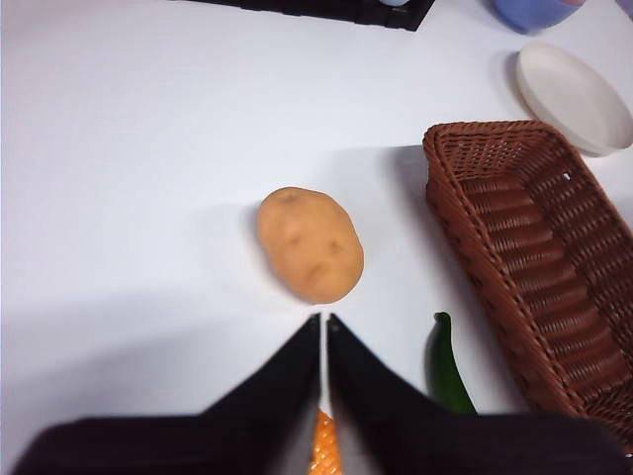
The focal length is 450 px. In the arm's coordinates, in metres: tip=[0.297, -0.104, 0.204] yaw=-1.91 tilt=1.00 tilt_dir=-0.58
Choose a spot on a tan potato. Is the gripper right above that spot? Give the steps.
Tan potato: at (307, 235)
Where the gripper would land: (219, 442)
Error right in the picture ≈ 0.033 m
Error up in the picture ≈ 0.122 m
Picture right, in the arm's axes = (cos(yaw), sin(yaw)) = (cos(-1.91), sin(-1.91)) = (-0.333, -0.943)
Picture up, in the arm's axes = (-sin(yaw), cos(yaw)) = (0.943, -0.333)
Move = error right × picture right + error up × picture up = 0.033 × (-0.333, -0.943) + 0.122 × (0.943, -0.333) = (0.104, -0.072) m
Goal = tip + move = (0.297, -0.104) + (0.104, -0.072) = (0.401, -0.176) m
Distance to move = √(0.104² + (-0.072)²) = 0.126 m
Lined up (within 0.02 m)? 0.126 ≥ 0.02, so no
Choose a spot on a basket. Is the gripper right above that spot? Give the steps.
Basket: at (541, 242)
Where the gripper would land: (219, 442)
Error right in the picture ≈ 0.287 m
Error up in the picture ≈ 0.194 m
Picture right, in the arm's axes = (cos(yaw), sin(yaw)) = (cos(-1.91), sin(-1.91)) = (-0.333, -0.943)
Picture up, in the arm's axes = (-sin(yaw), cos(yaw)) = (0.943, -0.333)
Move = error right × picture right + error up × picture up = 0.287 × (-0.333, -0.943) + 0.194 × (0.943, -0.333) = (0.087, -0.335) m
Goal = tip + move = (0.297, -0.104) + (0.087, -0.335) = (0.384, -0.439) m
Distance to move = √(0.087² + (-0.335)²) = 0.346 m
Lined up (within 0.02 m)? 0.346 ≥ 0.02, so no
